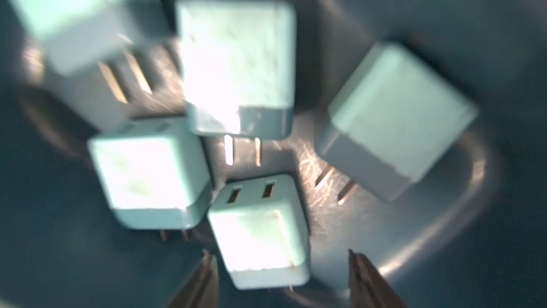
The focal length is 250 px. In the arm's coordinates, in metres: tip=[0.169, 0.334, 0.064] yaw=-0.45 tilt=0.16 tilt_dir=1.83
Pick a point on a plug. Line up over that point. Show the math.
Plug: at (257, 219)
Spot straight below the gripper: (277, 235)
Offset right in the image: about -0.010 m
Offset up in the image: about 0.006 m
Image right, in the arm's axes = (cos(yaw), sin(yaw)) = (cos(-0.45), sin(-0.45)) = (0.900, -0.435)
Image up, in the arm's axes = (-sin(yaw), cos(yaw)) = (0.435, 0.900)
Move = offset right * image right + offset up * image up = -0.010 * (0.900, -0.435) + 0.006 * (0.435, 0.900) = (-0.006, 0.010) m
New position = tip + move = (0.169, 0.334) + (-0.006, 0.010) = (0.163, 0.344) m
Distance to move = sqrt((-0.006)^2 + 0.010^2) = 0.012 m
Lined up to begin with (within 0.02 m)? 0.012 < 0.02, so yes
